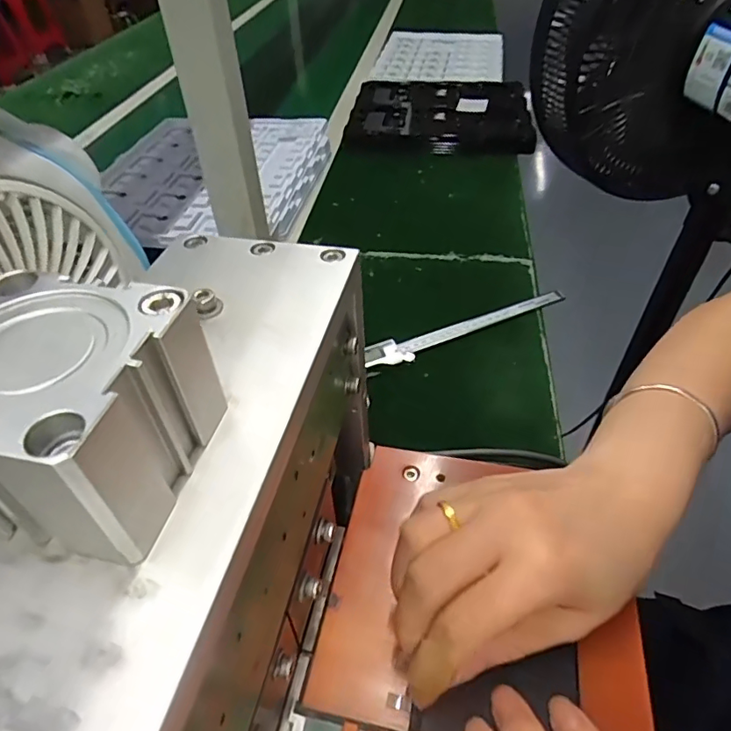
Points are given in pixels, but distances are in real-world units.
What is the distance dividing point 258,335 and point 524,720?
173 millimetres

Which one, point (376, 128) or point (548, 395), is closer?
point (548, 395)

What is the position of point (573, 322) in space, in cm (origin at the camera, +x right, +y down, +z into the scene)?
(34.5, -7.2, 86.0)

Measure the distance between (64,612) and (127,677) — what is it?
2.2cm

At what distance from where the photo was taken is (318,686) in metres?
0.216

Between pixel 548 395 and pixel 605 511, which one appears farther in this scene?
pixel 548 395

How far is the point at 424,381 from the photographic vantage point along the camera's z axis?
0.493 metres

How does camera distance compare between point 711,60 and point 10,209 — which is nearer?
point 10,209

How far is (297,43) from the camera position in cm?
209.6

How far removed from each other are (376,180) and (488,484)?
0.668 m

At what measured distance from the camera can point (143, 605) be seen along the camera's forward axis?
115 mm

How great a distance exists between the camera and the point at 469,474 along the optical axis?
11.54 inches

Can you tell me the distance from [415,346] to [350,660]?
333 mm

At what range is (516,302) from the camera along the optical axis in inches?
22.61

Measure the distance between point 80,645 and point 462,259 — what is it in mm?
583

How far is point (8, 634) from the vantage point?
0.112 metres

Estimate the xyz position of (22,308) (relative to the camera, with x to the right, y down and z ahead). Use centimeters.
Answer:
(-8.2, -1.4, 12.7)

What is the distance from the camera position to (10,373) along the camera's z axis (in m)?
0.113

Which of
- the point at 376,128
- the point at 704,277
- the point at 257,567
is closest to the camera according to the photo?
the point at 257,567

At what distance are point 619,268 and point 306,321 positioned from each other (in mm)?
696

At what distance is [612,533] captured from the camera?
21.2 cm

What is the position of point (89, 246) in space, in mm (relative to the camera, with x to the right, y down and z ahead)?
(-198, -86, 381)

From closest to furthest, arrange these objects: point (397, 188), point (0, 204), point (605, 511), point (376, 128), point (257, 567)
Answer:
1. point (257, 567)
2. point (605, 511)
3. point (0, 204)
4. point (397, 188)
5. point (376, 128)
